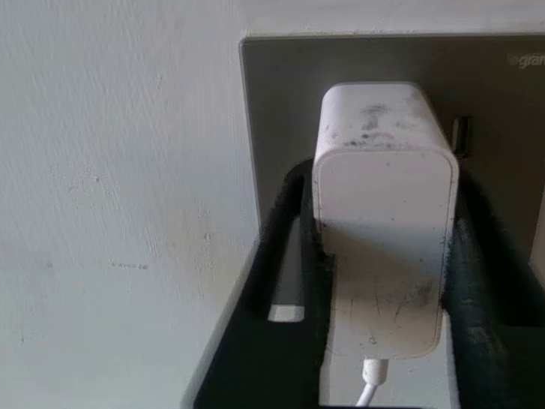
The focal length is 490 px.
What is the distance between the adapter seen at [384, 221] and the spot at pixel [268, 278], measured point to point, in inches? roughly 1.2 inches
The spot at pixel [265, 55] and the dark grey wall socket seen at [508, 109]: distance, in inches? roughly 2.7 inches
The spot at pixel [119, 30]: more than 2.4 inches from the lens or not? yes
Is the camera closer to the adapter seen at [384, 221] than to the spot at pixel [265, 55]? yes
